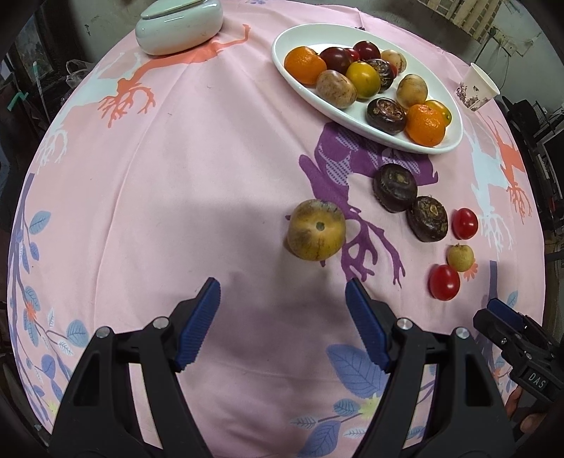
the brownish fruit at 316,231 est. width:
3.7cm.
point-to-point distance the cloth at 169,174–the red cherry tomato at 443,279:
24.7cm.
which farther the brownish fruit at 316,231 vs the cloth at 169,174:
The cloth.
